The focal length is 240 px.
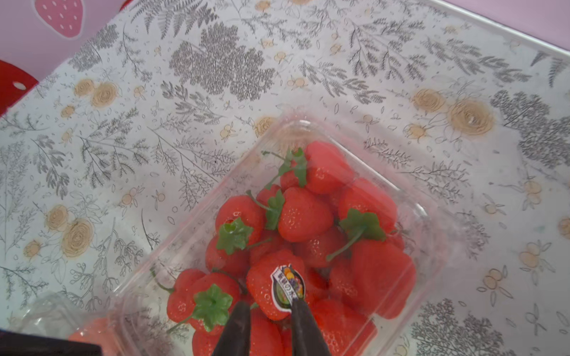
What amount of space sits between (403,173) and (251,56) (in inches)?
8.93

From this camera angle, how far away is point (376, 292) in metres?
0.151

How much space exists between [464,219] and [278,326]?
18.6 cm

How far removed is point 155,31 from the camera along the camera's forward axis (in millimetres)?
349

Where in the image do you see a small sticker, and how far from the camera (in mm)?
(288, 284), 134 mm

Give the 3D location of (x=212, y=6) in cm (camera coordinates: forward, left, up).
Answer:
(35.4, 11.0, 24.0)

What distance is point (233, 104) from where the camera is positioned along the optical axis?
29.0cm

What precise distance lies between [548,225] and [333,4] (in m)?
0.321

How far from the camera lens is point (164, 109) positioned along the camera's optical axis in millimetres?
298

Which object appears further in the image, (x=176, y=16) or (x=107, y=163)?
(x=176, y=16)

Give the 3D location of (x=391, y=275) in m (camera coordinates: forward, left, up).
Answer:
(0.152, -0.065, -0.057)

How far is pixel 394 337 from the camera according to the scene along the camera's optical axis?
0.198 meters

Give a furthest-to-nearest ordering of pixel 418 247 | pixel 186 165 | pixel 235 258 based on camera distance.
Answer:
pixel 186 165, pixel 418 247, pixel 235 258

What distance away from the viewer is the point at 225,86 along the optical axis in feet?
0.987

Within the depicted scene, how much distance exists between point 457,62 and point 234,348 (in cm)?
33.9

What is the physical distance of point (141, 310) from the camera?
21.9cm

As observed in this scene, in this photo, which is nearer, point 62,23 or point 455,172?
point 455,172

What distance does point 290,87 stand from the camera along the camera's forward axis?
0.954 feet
